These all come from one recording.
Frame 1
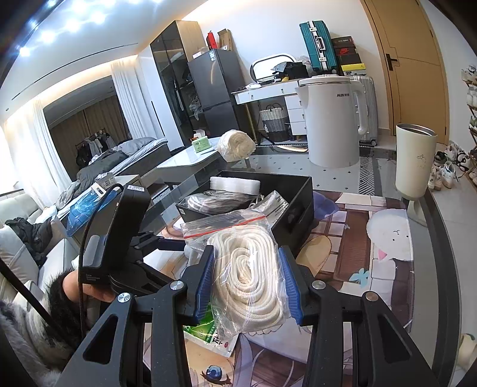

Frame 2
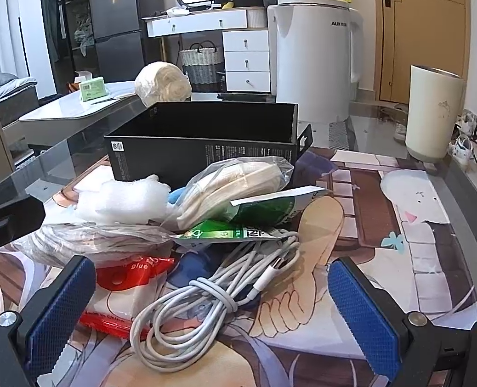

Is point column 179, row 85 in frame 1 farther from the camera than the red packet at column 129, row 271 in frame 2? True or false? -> True.
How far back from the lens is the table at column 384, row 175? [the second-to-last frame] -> 12.8 inches.
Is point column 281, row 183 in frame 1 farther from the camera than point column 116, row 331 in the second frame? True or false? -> True.
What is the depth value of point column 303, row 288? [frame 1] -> 2.9 inches.
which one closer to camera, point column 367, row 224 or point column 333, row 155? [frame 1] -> Point column 367, row 224.
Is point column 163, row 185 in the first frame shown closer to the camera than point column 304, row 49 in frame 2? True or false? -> False.
